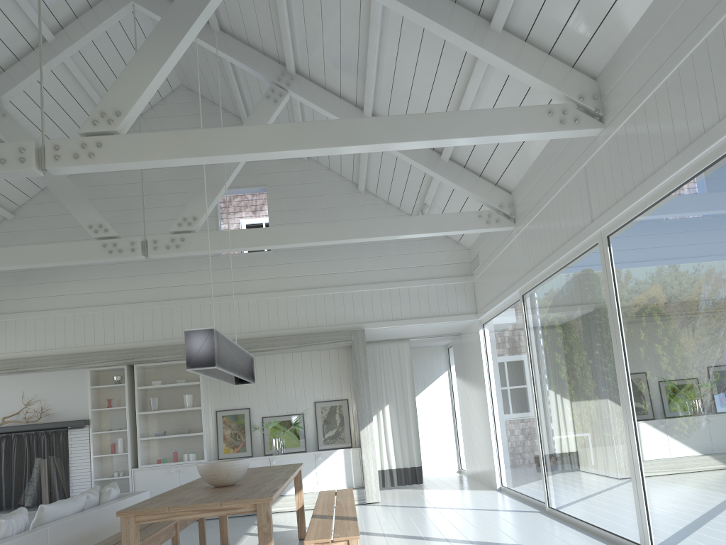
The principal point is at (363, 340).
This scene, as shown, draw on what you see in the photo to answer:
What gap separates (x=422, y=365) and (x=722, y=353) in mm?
8653

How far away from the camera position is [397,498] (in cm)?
887

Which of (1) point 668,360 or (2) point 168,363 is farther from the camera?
(2) point 168,363

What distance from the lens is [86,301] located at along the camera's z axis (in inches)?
349

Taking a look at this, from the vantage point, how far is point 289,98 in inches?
277

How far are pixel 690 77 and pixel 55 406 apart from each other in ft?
27.7

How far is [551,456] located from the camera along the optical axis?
6.41 m

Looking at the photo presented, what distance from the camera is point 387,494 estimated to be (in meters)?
9.38

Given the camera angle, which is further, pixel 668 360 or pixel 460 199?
pixel 460 199

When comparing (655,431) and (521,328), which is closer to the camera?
(655,431)

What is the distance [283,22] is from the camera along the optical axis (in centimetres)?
604

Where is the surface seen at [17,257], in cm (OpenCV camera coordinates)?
(-364, -88, 659)

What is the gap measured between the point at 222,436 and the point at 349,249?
326cm

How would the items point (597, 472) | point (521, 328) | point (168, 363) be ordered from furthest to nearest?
point (168, 363) > point (521, 328) > point (597, 472)

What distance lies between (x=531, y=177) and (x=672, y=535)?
3567 millimetres

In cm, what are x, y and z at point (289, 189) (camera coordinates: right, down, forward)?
(-108, -222, 916)

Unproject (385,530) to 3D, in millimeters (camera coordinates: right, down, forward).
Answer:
(231, 1960, 6476)

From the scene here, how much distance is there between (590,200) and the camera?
4.87m

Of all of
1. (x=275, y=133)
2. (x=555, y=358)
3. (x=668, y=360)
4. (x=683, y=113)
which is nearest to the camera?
(x=683, y=113)

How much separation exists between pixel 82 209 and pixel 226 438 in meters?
3.78

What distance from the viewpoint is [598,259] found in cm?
490

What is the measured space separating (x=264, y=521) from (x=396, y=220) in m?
4.03

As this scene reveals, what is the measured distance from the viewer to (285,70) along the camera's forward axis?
6.95m
